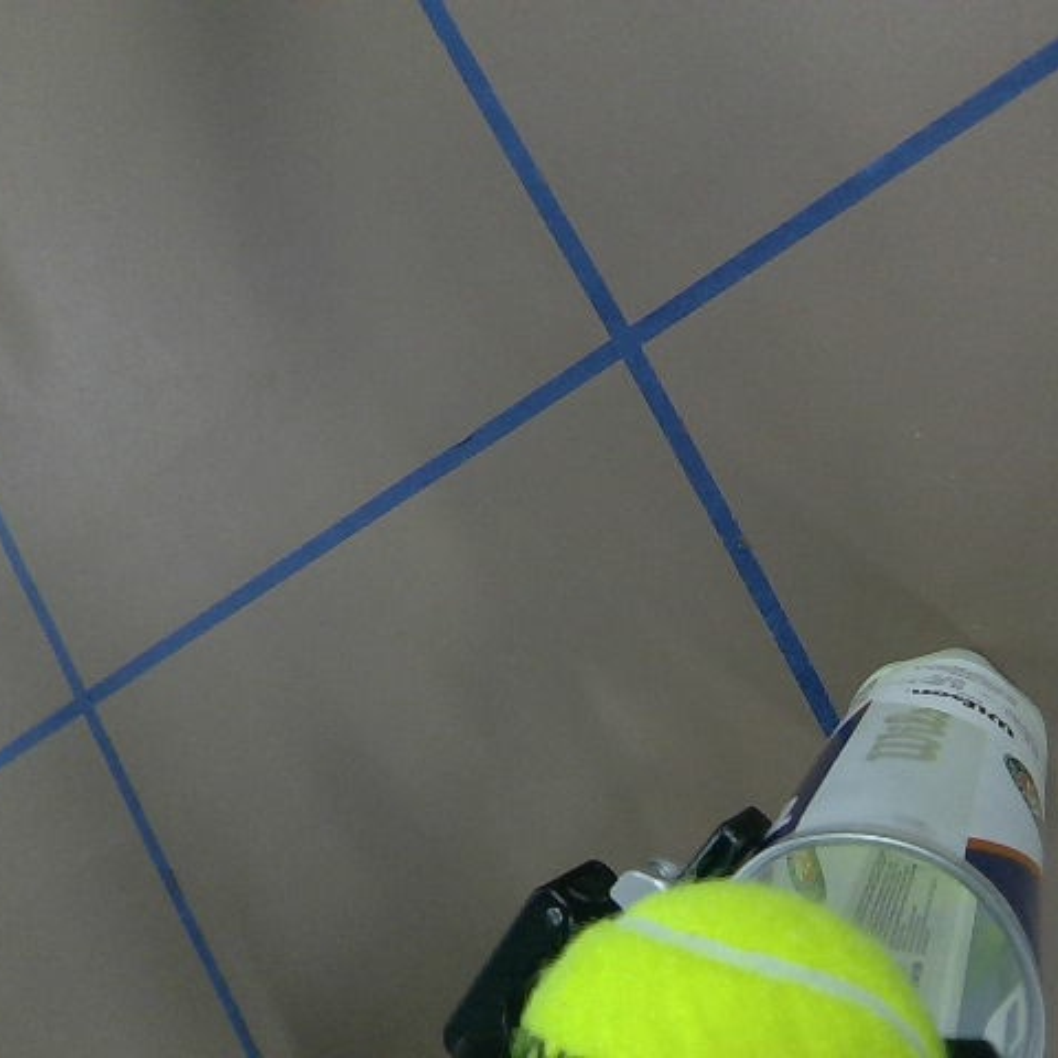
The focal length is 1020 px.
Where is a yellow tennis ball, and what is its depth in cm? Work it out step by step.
Pixel: (717, 968)
Edge pixels: (549, 968), (898, 968)
Size in pixels = 898 - 549 = 349 px
Physical size ≈ 5.0 cm
Depth = focal length * physical size / size in pixels = 1020 * 5.0 / 349 = 14.6 cm
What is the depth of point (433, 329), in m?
0.486
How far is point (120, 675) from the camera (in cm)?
58.7
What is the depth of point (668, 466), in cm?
45.1
